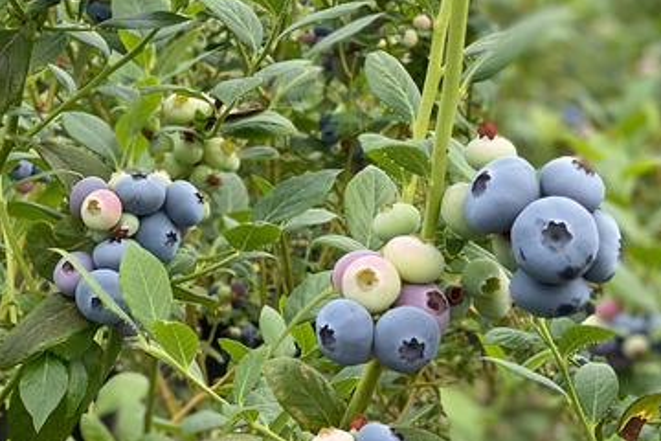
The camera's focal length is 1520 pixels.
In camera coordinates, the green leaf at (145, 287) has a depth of 14 inches.
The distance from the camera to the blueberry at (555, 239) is 13 inches.
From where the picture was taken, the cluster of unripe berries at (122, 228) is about 15 inches away.
